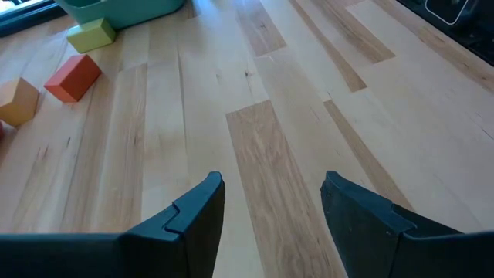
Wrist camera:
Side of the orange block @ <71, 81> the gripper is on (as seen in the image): right
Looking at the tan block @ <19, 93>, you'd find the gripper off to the right in this shot.
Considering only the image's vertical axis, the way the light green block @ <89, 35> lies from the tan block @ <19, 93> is up.
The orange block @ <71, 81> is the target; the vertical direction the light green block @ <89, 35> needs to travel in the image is down.
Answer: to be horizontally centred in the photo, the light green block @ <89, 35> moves right.
